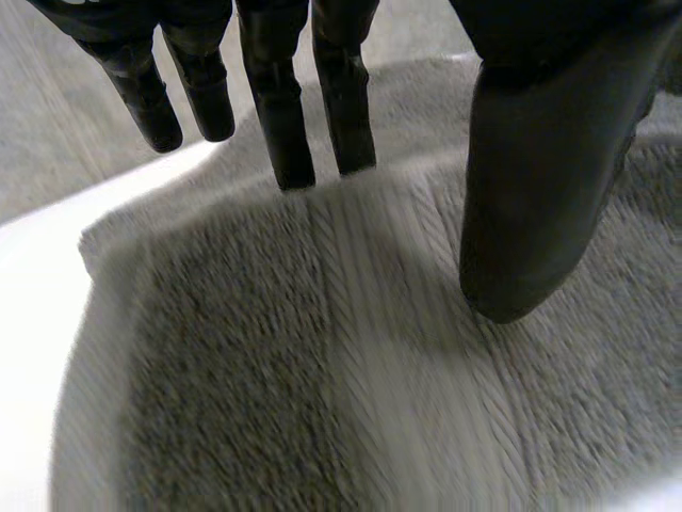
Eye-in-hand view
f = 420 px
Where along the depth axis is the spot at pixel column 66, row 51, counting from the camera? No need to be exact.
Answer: 0.53 m.
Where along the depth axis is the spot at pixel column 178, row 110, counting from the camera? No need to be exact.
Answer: 0.64 m.
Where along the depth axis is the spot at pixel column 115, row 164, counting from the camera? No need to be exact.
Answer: 0.60 m.
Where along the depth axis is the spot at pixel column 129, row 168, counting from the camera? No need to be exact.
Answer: 0.61 m.
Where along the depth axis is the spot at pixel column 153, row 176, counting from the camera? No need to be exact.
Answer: 0.56 m.
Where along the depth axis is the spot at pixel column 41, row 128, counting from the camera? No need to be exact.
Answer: 0.53 m.
